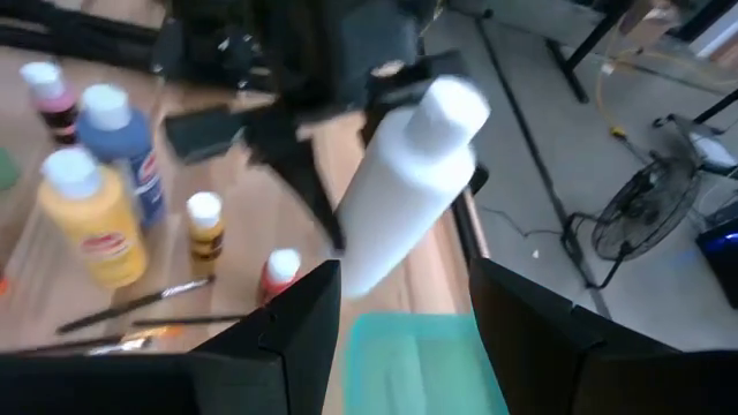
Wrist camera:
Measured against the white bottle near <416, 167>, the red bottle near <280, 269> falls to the left in the image.
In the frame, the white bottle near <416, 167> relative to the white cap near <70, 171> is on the right.
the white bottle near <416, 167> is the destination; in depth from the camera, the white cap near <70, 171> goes closer
